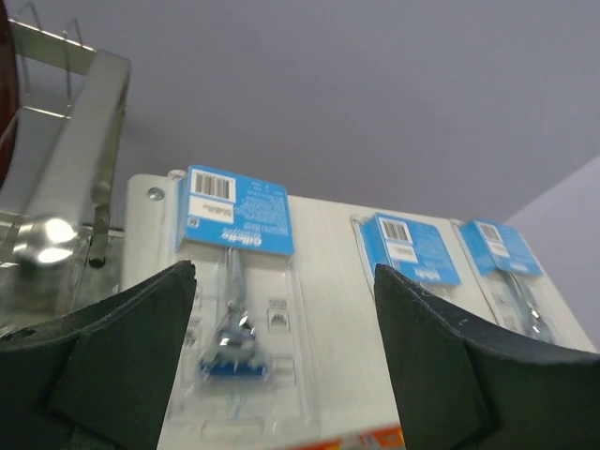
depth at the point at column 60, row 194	166 mm
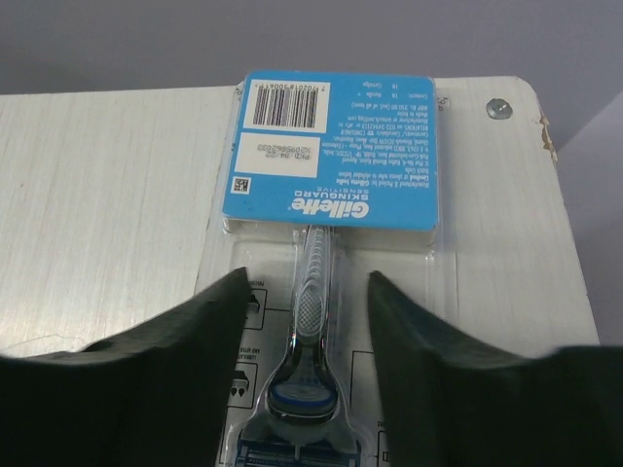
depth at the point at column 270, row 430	126 mm
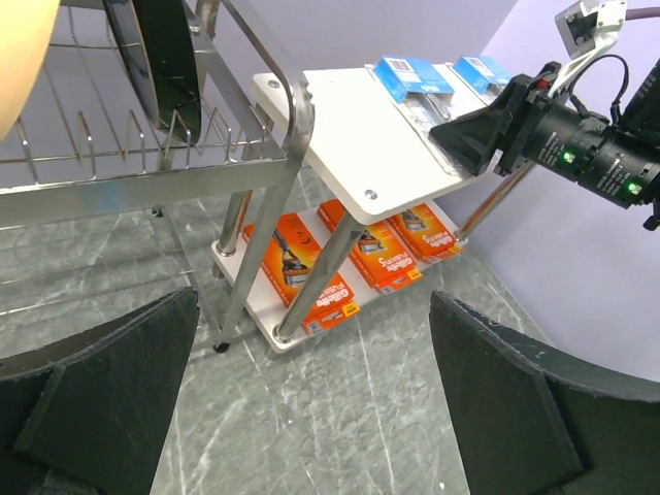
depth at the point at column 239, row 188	316 mm
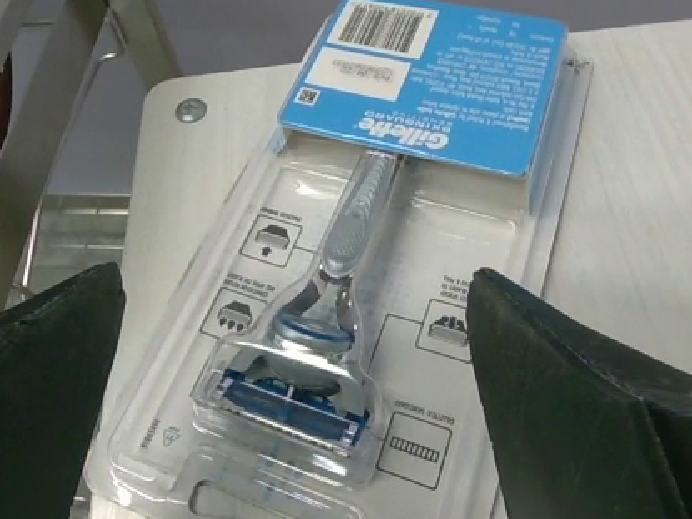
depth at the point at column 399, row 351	191 mm
